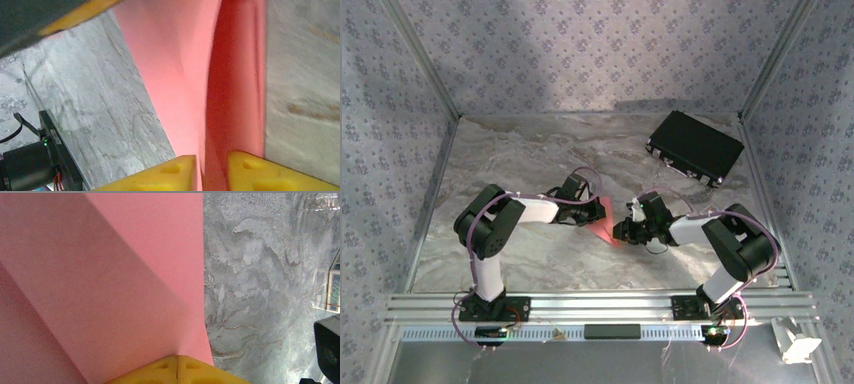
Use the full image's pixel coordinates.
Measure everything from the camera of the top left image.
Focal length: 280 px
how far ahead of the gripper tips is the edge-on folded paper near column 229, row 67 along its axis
1.0 cm
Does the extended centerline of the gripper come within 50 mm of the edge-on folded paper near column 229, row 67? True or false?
True
